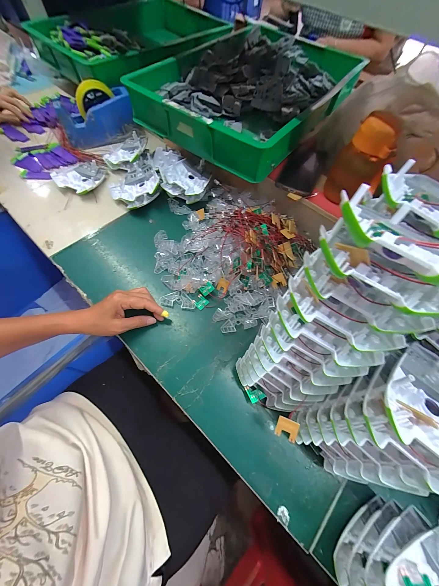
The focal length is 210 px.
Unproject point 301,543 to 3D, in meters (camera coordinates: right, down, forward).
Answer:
(0.104, 0.318, 0.272)

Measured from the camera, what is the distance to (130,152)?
55.6 centimetres

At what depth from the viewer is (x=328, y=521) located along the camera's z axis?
28.6cm

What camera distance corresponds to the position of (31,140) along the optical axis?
0.610 meters

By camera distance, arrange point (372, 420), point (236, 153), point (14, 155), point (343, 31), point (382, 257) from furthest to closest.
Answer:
point (343, 31), point (14, 155), point (236, 153), point (372, 420), point (382, 257)

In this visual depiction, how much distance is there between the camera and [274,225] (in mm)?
418

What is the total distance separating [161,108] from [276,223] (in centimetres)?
32.0

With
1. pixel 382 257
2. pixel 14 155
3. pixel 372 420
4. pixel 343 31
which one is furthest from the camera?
pixel 343 31

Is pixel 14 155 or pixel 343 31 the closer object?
pixel 14 155

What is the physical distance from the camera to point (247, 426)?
33.1 centimetres

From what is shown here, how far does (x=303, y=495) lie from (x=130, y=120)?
2.932 feet

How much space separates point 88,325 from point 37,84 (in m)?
1.040

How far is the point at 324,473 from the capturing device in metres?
0.306

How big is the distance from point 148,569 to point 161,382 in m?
0.261

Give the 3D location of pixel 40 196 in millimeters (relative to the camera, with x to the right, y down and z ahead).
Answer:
(-438, -234, 523)

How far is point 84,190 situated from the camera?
519 mm

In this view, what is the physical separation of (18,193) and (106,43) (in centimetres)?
48.2

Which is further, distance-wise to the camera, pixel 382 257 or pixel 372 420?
pixel 372 420

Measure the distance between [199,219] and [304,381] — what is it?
0.395 meters

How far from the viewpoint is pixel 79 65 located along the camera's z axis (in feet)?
1.987

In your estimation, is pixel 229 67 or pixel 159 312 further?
pixel 229 67

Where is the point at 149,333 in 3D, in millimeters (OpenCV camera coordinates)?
(-128, 73, 389)

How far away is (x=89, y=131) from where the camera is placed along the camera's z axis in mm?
598
